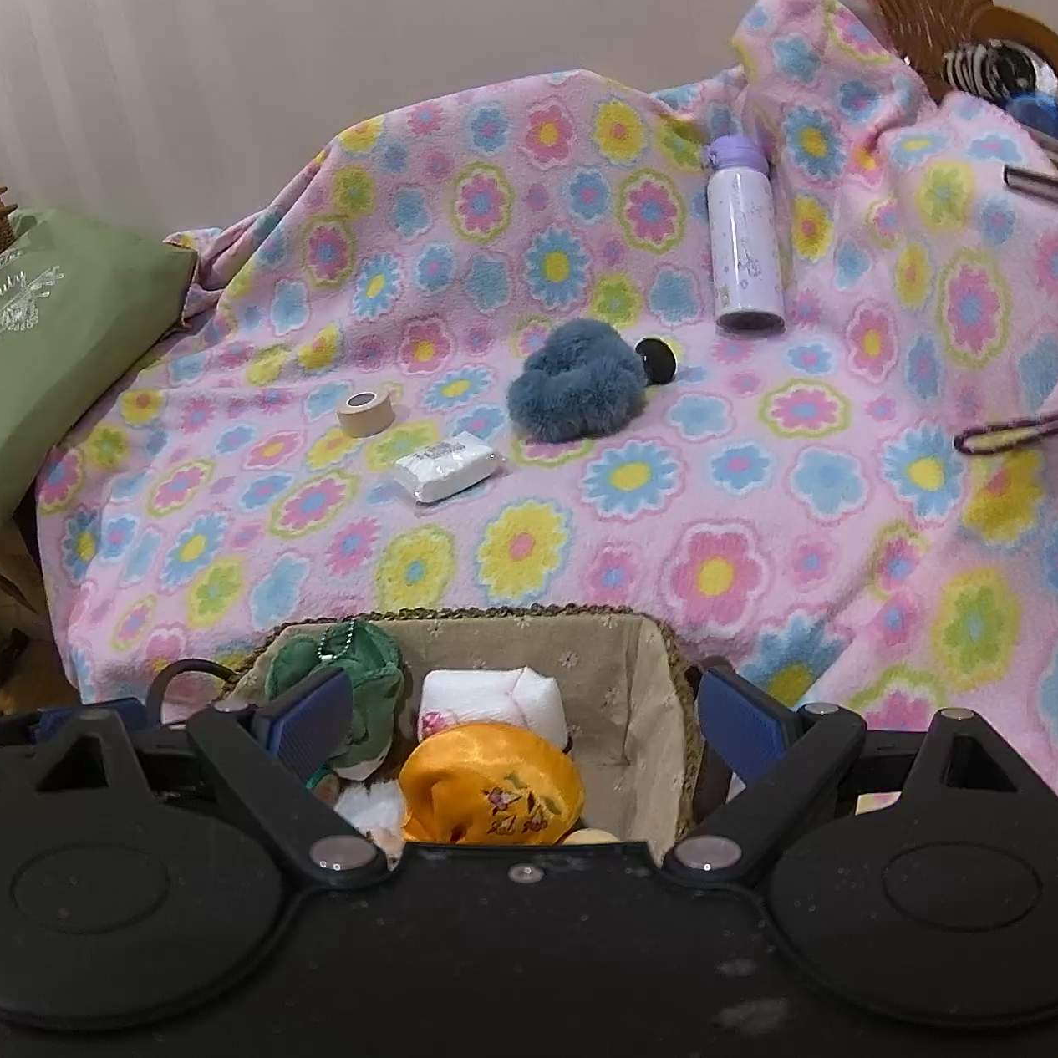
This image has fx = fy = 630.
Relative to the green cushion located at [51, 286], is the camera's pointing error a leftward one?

No

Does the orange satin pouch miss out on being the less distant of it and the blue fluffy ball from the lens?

No

